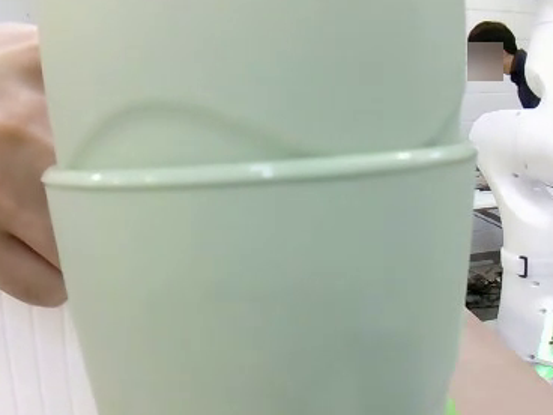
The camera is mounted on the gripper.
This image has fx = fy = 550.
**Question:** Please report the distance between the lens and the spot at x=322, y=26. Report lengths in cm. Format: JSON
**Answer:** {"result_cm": 7}

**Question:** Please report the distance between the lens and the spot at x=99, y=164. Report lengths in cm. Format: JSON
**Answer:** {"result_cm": 7}

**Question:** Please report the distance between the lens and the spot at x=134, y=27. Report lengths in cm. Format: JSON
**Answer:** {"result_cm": 7}

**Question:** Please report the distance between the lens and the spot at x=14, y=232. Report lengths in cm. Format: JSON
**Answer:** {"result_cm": 16}

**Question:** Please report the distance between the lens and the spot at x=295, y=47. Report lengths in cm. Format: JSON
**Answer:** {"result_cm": 7}

